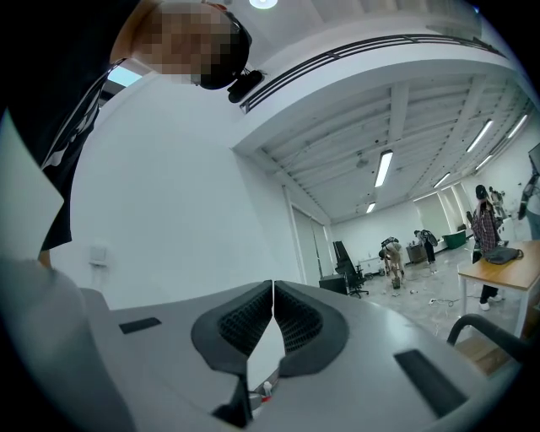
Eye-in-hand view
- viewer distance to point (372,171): 2.254 meters
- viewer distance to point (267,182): 1.677 meters
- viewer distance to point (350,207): 4.021 meters
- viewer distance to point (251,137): 1.150 meters
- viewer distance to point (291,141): 1.542 meters
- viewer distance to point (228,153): 1.168 meters
